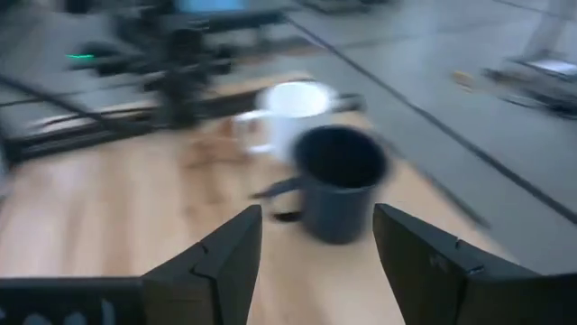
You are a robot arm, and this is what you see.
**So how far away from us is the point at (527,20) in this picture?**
About 3.812m.

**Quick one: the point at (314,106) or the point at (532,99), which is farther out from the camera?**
The point at (532,99).

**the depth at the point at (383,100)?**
About 2.493m.

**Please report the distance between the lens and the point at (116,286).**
About 0.035m.

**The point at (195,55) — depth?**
About 0.532m.

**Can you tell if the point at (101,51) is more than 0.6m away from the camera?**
Yes.

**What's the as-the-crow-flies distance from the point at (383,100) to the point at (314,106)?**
About 2.322m.

